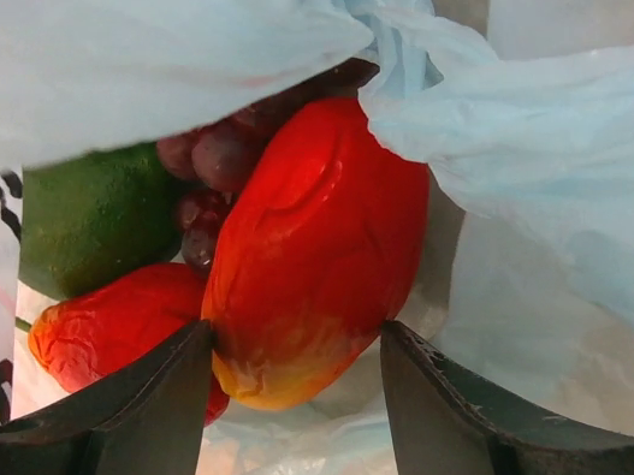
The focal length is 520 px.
### Would you say the small red fruit located at column 116, row 322 sits under 0.23 m away from the camera?
A: No
B: Yes
B

### How do the green avocado-like fruit located at column 92, row 220 and the mango located at column 320, row 250 compare, which is closer to the camera?
A: the green avocado-like fruit
B: the mango
B

### Which of the point at column 469, row 292 and the point at column 610, row 5 is at the front, depth-wise?
A: the point at column 610, row 5
B: the point at column 469, row 292
A

### Report the depth value at the point at column 582, row 301.
A: 0.38 m
B: 0.13 m
C: 0.23 m
B

### From where the camera is, is the point at column 528, row 194 the more distant one compared to the point at column 485, row 350?
A: Yes
B: No
B

### How far is the point at column 582, row 301 to the mango located at column 320, row 250?
A: 0.07 m
B: 0.14 m
A

### Using depth, how far is the small red fruit located at column 116, row 322 from the green avocado-like fruit located at column 92, row 220?
A: 0.04 m
B: 0.02 m
A

